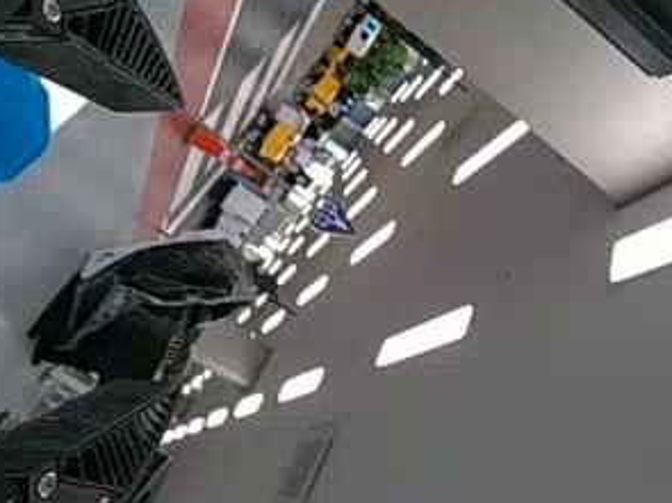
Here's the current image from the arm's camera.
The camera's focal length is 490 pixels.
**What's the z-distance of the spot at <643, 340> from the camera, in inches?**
Looks like 78.5 inches.

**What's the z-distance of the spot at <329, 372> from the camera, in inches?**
Looks like 199.4 inches.

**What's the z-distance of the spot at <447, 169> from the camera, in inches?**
Looks like 226.8 inches.

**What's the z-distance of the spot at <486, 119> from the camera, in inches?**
Looks like 226.7 inches.

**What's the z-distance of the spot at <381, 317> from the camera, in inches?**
Looks like 187.1 inches.

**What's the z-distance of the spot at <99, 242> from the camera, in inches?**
Looks like 170.3 inches.

